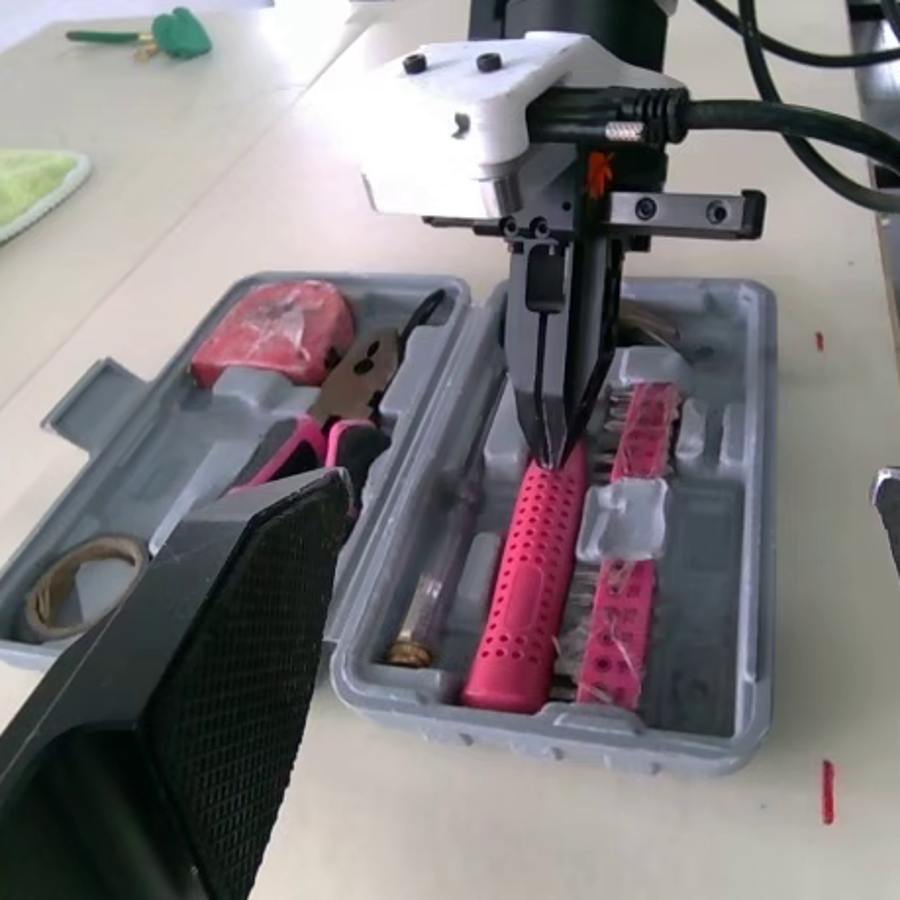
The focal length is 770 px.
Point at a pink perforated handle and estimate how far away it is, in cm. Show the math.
Position in the image: (532, 587)
Endpoints: (499, 564), (569, 583)
Span in pixels = √((569 − 499)² + (583 − 564)²) = 73 px
Actual span ≈ 2.2 cm
Distance from the camera = focal length × actual span / span in pixels = 770 × 2.2 / 73 = 23.2 cm
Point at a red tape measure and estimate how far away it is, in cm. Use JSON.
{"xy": [273, 340], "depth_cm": 31.8}
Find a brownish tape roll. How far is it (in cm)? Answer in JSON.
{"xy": [71, 589], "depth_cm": 25.2}
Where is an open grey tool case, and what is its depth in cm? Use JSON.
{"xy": [738, 612], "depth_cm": 22.5}
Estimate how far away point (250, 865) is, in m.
0.07
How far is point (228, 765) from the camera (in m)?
0.07
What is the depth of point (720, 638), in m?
0.22
